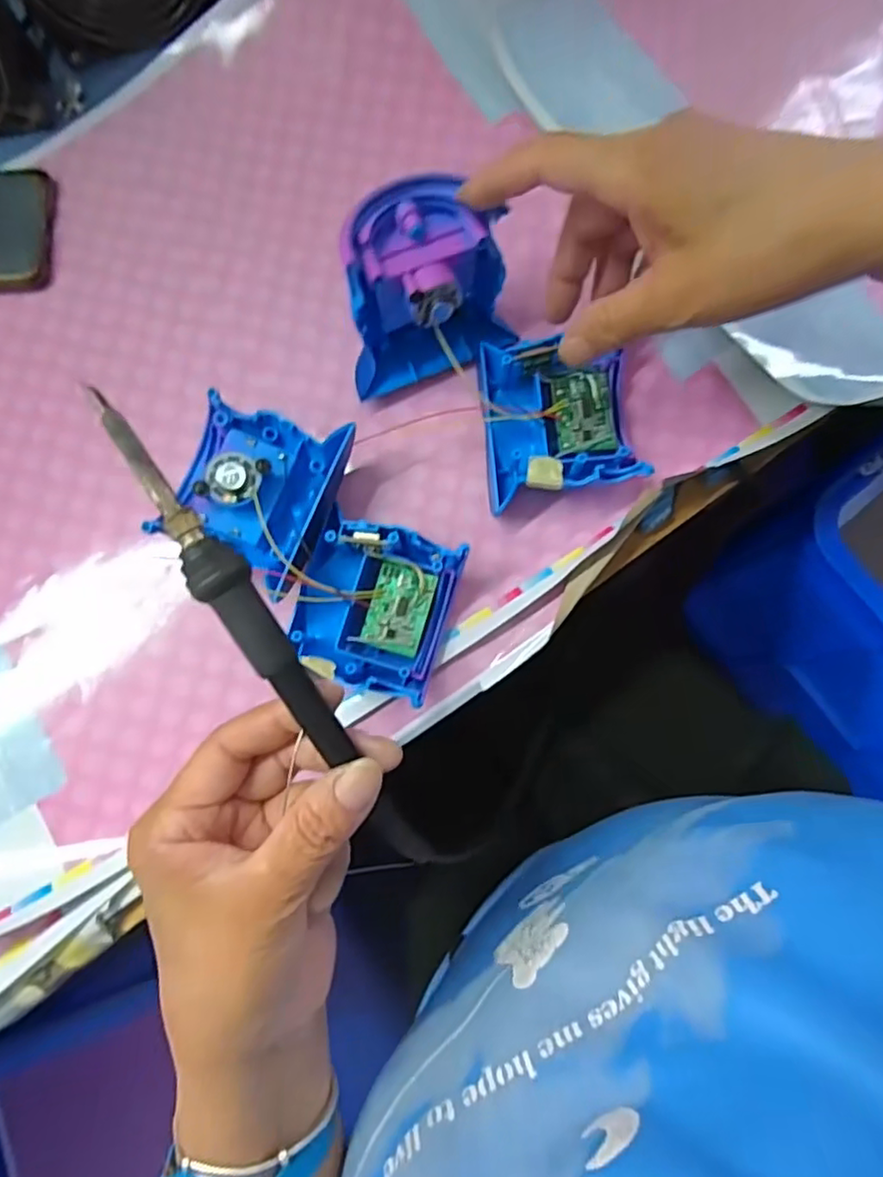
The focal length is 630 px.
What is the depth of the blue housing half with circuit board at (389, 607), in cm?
32.4
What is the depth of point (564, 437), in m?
0.32
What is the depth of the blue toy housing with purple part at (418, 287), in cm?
32.1
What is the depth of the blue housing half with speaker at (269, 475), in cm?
33.2
